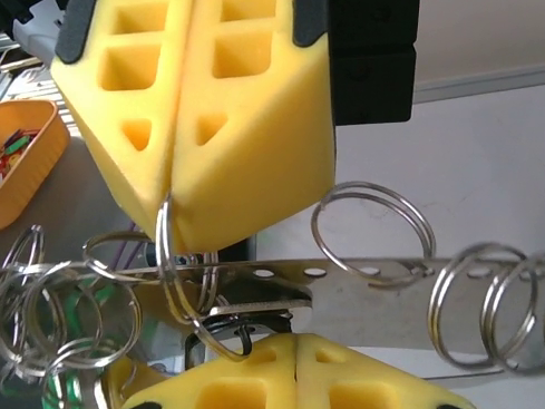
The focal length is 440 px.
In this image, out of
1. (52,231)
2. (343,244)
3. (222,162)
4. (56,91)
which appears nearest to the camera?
(222,162)

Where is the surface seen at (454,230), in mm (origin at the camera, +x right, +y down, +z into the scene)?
(217, 31, 513)

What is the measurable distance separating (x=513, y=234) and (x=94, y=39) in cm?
52.0

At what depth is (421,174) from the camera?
0.574 m

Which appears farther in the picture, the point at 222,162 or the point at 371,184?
the point at 371,184

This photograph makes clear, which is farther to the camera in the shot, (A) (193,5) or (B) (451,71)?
(B) (451,71)

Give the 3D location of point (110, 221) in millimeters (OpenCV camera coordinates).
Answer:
(-228, 23, 630)

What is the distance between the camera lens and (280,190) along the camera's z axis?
0.255 feet

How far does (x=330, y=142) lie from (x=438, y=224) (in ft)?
1.575

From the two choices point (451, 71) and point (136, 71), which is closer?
point (136, 71)

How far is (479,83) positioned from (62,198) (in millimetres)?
679

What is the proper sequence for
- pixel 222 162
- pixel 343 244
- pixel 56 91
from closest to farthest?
1. pixel 222 162
2. pixel 343 244
3. pixel 56 91

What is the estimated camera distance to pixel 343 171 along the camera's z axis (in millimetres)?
607

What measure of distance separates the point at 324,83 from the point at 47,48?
15.53 inches

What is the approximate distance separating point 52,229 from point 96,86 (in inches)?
25.25

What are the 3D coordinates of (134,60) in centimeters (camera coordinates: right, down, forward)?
(-2.5, -2.6, 7.9)

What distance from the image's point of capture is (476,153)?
57.8 centimetres

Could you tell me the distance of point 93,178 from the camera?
27.37 inches

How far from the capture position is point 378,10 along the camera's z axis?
0.119 metres

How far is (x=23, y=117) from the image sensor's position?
77.5cm

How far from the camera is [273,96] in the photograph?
2.70 inches

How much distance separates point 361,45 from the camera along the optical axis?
126mm

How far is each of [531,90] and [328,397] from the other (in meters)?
0.705
